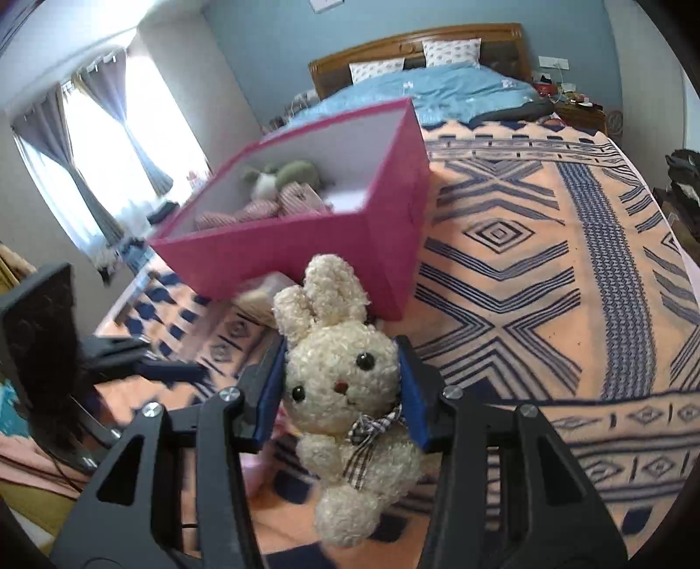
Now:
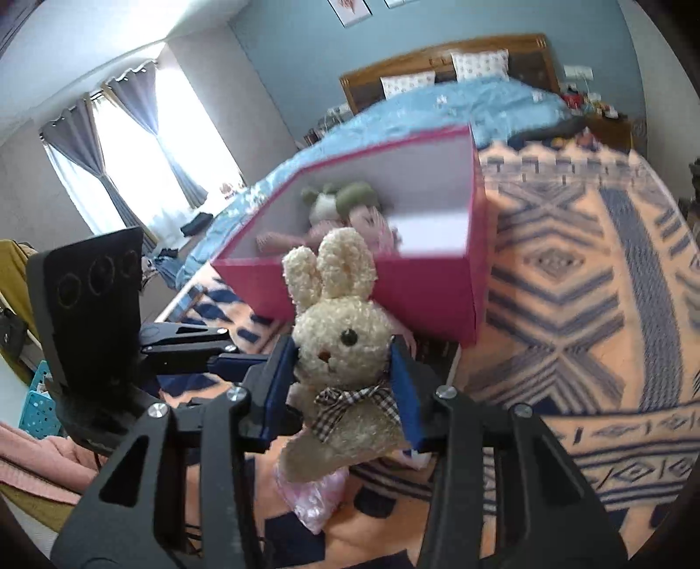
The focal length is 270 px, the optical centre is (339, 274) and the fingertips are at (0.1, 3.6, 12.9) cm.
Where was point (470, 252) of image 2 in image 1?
[369, 209]
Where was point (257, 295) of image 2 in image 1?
[196, 274]
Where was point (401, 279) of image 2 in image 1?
[303, 244]
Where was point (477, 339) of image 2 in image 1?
[403, 314]
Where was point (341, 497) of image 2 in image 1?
[259, 483]
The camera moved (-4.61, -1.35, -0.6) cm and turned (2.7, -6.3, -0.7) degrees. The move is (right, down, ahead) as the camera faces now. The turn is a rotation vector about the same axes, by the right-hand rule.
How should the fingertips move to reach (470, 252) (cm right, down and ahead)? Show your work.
Same point in image 1: (369, 209)
Lens distortion: too large to triangulate
Depth: about 14.4 cm
Right of the camera: about 7.7 cm
Down from the camera: about -1.3 cm
From the fingertips = (right, down, depth) - fingertips = (7.7, -1.3, 14.4) - (0.1, 3.6, 12.9) = (7.6, -4.9, 1.5) cm
Would the fingertips close on that exact spot? no
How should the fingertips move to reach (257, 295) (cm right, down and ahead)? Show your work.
Same point in image 1: (196, 274)
Lens distortion: too large to triangulate
Depth: about 30.6 cm
Right of the camera: about -9.6 cm
Down from the camera: about 2.4 cm
From the fingertips = (right, down, depth) - fingertips = (-9.6, 2.4, 30.6) - (0.1, 3.6, 12.9) = (-9.7, -1.2, 17.7) cm
Would the fingertips close on that exact spot? no
